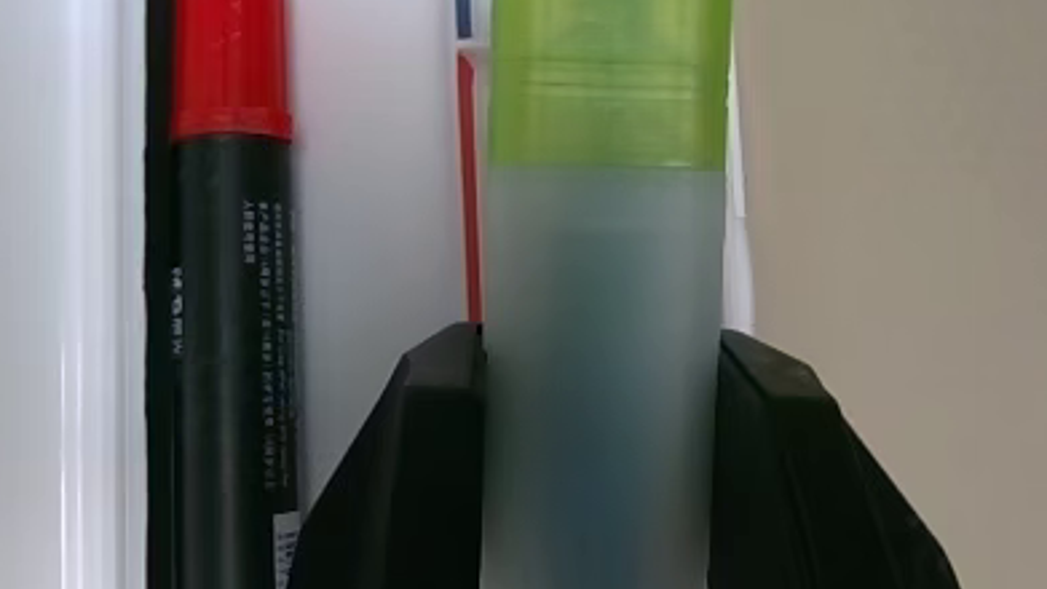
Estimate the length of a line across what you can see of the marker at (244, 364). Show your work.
Real size ≈ 1.6 cm
Edges: (181, 366), (294, 364)
Apparent size = sqrt((294 - 181)^2 + (366 - 364)^2) = 113 px
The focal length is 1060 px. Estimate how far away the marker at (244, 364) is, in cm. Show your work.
Depth = focal length * real size / apparent size = 1060 * 1.6 / 113 = 15.0 cm
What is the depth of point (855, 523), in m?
0.086
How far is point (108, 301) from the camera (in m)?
0.152
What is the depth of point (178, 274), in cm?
15.1
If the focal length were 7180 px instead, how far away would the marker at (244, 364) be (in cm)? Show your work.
Depth = focal length * real size / apparent size = 7180 * 1.6 / 113 = 101.7 cm
